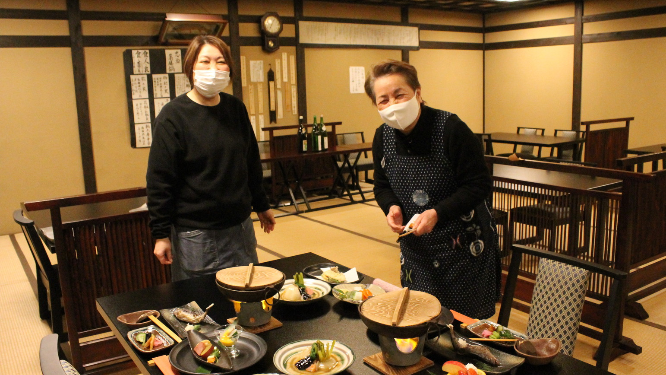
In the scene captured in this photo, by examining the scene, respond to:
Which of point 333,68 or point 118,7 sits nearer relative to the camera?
point 118,7

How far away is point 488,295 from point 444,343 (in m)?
0.61

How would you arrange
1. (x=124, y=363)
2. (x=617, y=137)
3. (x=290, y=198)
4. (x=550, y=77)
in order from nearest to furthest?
(x=124, y=363), (x=617, y=137), (x=290, y=198), (x=550, y=77)

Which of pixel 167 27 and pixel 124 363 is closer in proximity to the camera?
pixel 124 363

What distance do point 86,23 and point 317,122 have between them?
293 cm

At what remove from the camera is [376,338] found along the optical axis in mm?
1342

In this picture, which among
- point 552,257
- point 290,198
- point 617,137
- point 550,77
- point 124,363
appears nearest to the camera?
point 552,257

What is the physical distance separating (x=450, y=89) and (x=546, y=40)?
154cm

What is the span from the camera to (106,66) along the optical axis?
18.8ft

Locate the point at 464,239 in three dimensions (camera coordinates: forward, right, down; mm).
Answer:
(1733, 416, 165)

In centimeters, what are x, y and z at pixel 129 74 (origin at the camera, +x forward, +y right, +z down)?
(586, -218, -121)

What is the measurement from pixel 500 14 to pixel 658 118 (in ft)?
9.53

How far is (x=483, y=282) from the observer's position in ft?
5.91

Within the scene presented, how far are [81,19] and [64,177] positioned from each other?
1.63 m

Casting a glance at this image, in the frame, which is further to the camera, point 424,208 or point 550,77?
point 550,77

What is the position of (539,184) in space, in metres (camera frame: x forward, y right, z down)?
(2.94, 1.11, -0.02)

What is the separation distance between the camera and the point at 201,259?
76.7 inches

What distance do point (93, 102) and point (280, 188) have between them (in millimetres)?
2163

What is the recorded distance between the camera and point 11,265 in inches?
173

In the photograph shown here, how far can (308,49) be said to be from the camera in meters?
7.10

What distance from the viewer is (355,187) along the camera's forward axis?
23.0 feet

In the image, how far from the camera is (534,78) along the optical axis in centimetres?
823

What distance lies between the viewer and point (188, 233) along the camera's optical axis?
6.37 ft
